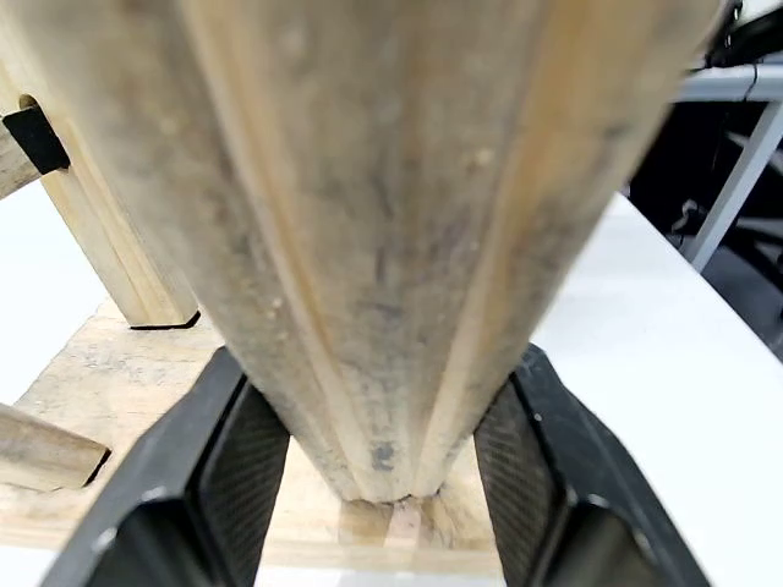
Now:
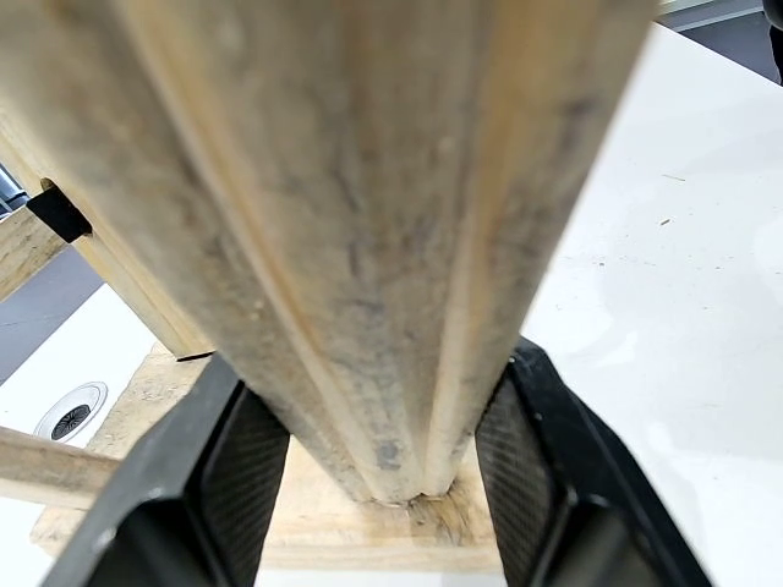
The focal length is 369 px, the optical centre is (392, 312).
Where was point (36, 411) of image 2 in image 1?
out of view
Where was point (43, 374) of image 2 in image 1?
out of view
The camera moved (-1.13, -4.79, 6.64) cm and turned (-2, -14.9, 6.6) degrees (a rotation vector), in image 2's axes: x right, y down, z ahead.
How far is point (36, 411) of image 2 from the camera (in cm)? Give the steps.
Match in image 1: out of view, so can't triangulate
Depth by eye ≈ 26.9 cm
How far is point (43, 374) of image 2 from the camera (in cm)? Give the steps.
Match in image 1: out of view, so can't triangulate
Depth by eye ≈ 30.0 cm
